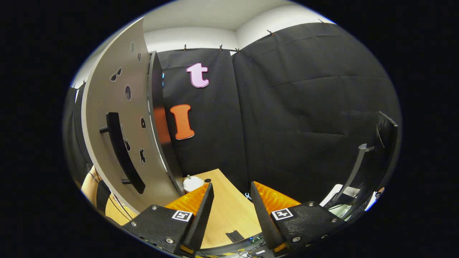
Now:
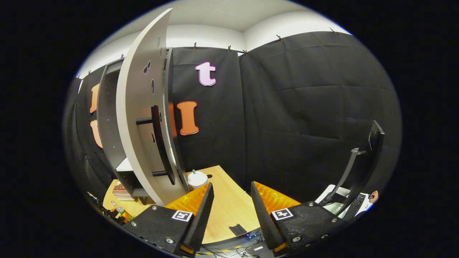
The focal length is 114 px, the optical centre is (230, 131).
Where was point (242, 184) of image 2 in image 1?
[243, 188]
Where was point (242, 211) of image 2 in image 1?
[240, 216]
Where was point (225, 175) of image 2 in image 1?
[224, 179]
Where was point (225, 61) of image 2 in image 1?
[218, 61]
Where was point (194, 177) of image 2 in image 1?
[189, 183]
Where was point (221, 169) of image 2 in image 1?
[220, 173]
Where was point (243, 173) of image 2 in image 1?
[244, 177]
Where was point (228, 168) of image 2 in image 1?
[227, 171]
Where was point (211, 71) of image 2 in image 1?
[203, 72]
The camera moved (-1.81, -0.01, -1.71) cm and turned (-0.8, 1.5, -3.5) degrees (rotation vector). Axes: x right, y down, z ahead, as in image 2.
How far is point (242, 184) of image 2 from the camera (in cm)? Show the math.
Same point in image 1: (243, 188)
Lens distortion: too large to triangulate
Estimated depth ≈ 46.6 cm
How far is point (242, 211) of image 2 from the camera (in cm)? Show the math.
Same point in image 1: (240, 216)
Lens distortion: too large to triangulate
Estimated depth ≈ 16.4 cm
